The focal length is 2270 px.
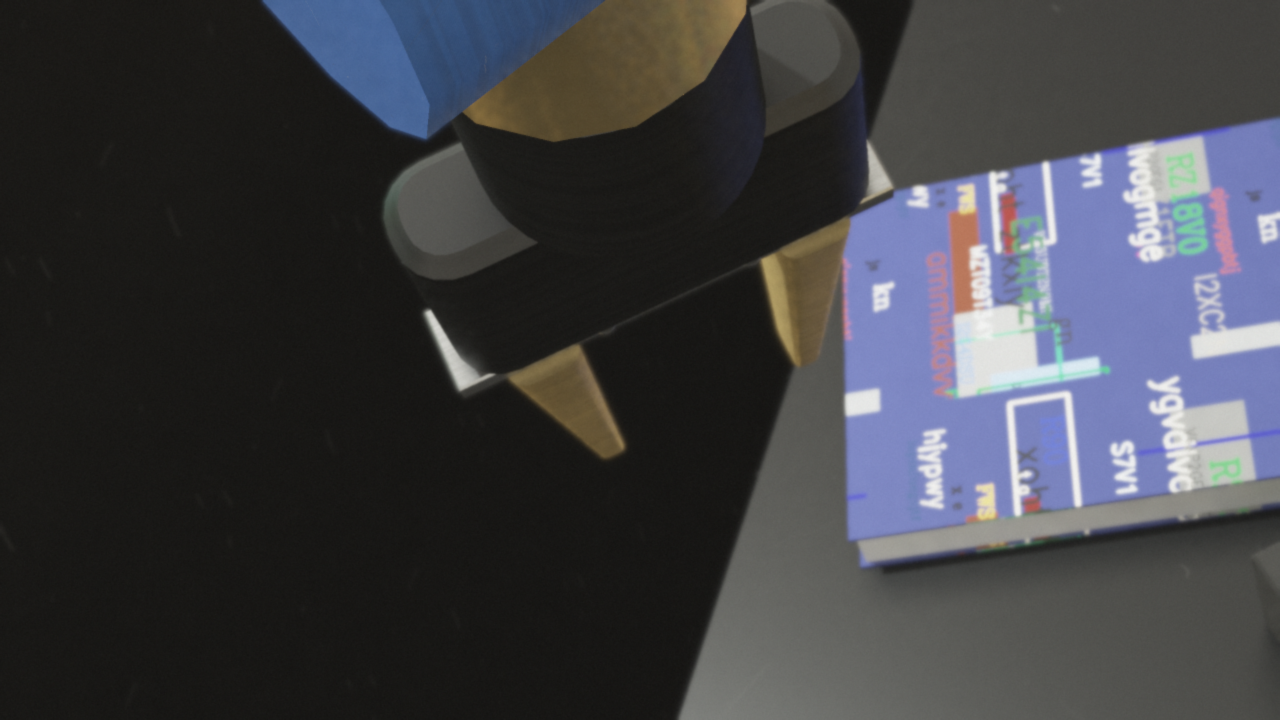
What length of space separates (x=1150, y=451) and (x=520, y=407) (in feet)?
2.259

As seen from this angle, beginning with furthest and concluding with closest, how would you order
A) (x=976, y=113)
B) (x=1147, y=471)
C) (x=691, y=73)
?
(x=976, y=113)
(x=1147, y=471)
(x=691, y=73)

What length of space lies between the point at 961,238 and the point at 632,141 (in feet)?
1.453

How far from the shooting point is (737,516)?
1.674m

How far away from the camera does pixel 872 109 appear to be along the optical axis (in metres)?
1.893

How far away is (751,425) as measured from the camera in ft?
5.545

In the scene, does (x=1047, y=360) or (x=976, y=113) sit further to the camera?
(x=976, y=113)

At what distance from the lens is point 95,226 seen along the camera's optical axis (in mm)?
1003

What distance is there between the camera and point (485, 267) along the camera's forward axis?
0.424m

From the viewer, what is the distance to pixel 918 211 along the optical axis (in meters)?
0.812

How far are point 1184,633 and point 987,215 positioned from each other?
0.178 metres

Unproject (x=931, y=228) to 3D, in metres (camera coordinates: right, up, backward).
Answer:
(0.103, 0.047, -0.805)

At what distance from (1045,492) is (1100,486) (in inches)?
0.68

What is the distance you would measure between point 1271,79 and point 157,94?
19.64 inches

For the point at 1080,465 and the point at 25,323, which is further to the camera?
the point at 25,323

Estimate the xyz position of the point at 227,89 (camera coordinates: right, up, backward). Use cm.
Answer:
(-19.7, 12.9, -108.5)

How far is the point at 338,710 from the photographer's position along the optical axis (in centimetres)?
119.9

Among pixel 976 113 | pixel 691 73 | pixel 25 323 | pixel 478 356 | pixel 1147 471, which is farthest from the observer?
pixel 25 323

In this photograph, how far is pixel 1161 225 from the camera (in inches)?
30.38

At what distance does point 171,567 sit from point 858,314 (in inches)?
16.45

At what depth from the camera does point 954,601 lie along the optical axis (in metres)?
0.726

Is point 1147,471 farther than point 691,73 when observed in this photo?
Yes

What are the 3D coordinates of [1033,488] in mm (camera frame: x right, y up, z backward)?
(125, -41, -722)
